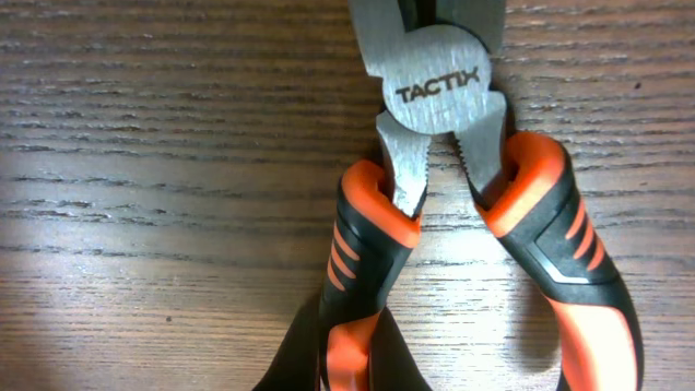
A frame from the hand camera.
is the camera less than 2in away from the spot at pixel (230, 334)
no
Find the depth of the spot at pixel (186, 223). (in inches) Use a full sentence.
The distance from the camera to the spot at pixel (186, 223) is 3.3in.
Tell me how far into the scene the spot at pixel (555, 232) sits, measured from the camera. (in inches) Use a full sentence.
By my estimate, the spot at pixel (555, 232) is 2.6in from the camera.
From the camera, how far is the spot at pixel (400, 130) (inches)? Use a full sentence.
Looking through the camera, the spot at pixel (400, 130) is about 2.6in away.
